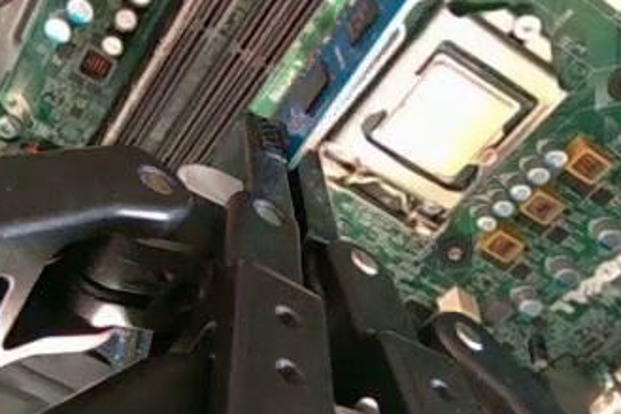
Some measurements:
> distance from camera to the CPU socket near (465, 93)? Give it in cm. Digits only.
21.6
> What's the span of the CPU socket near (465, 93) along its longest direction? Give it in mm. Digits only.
65
